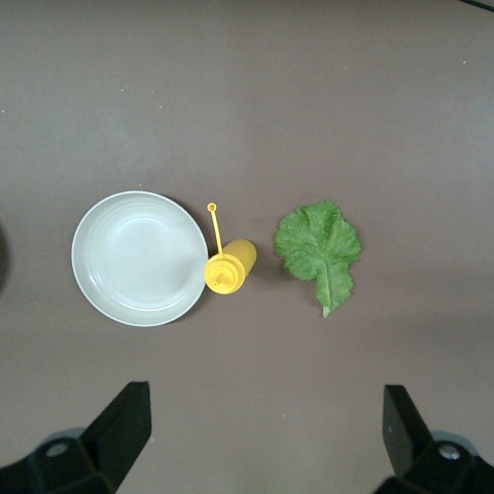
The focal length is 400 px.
Operator: If this photo were flipped left-to-right, would the yellow squeeze bottle seen at (226, 268) appear to the left or right of the green lettuce leaf?
Robot: Right
Operator: If this photo were flipped top-to-bottom, would the green lettuce leaf be to the left or right of the yellow squeeze bottle seen at (226, 268)?
Robot: Right
